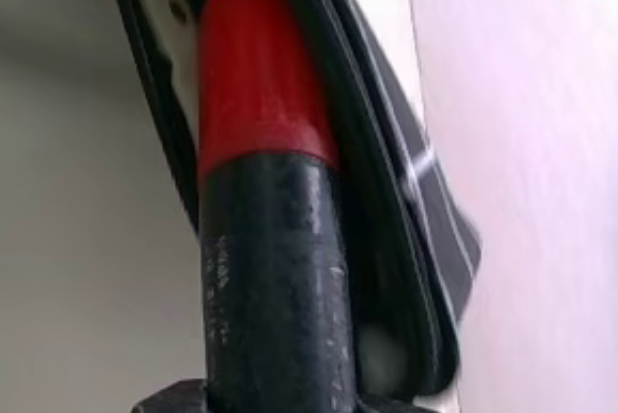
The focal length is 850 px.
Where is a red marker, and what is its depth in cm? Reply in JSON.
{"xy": [264, 86], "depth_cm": 10.6}
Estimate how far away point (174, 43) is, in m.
0.13
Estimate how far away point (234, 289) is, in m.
0.09
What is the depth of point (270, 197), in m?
0.10
